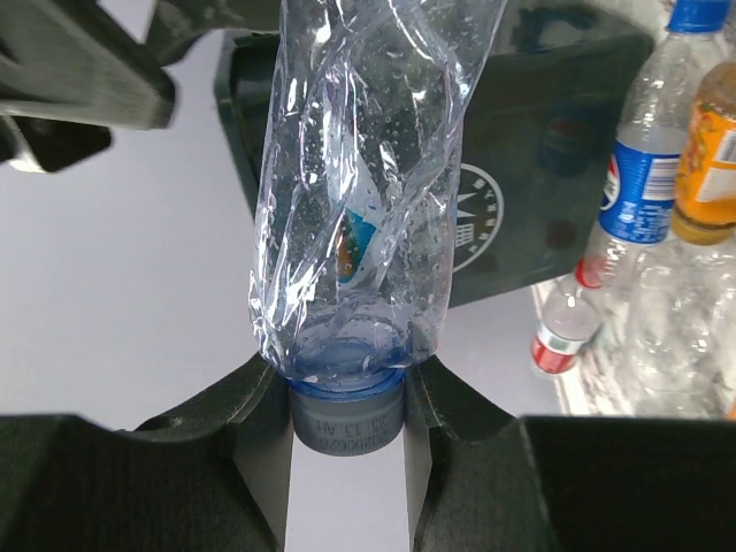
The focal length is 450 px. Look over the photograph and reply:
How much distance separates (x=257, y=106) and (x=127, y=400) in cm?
59.7

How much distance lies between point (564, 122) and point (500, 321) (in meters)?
0.422

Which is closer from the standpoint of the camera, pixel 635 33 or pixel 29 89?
pixel 29 89

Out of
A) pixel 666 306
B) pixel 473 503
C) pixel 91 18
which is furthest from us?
pixel 666 306

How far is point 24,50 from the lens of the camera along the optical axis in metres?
0.092

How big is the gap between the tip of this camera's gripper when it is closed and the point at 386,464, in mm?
623

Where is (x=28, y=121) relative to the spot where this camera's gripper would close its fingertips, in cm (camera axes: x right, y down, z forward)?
(-14.5, -9.0, 4.8)

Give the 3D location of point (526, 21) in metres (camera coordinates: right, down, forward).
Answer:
(0.136, -0.230, 0.394)

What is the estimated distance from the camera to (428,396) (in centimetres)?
8.9

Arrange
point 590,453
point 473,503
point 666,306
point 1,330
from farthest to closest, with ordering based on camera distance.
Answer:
1. point 1,330
2. point 666,306
3. point 473,503
4. point 590,453

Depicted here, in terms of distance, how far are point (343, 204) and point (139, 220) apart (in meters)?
0.785

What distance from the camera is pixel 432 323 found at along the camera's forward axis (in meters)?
0.106

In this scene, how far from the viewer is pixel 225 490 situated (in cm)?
6.8

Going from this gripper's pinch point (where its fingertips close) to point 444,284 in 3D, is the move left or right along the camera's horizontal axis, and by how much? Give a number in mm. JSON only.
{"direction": "right", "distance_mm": 24}

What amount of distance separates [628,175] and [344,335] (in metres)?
0.331

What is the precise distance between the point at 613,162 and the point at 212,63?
732 millimetres

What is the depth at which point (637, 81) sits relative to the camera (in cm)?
32.8

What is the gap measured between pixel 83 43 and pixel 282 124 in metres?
0.039

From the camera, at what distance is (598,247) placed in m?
0.409

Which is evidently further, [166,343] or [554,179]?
[166,343]

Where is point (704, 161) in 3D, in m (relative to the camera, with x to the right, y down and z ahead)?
(0.194, -0.070, 0.260)

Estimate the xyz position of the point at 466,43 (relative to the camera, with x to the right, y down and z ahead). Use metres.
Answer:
(0.018, -0.047, 0.088)

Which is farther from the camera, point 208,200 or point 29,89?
point 208,200

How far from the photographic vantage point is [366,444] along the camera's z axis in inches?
4.22

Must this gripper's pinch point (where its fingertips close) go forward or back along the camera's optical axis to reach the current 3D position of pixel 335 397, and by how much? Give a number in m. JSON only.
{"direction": "back", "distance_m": 0.048}

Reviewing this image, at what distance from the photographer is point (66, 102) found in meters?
0.097

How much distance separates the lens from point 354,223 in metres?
0.091
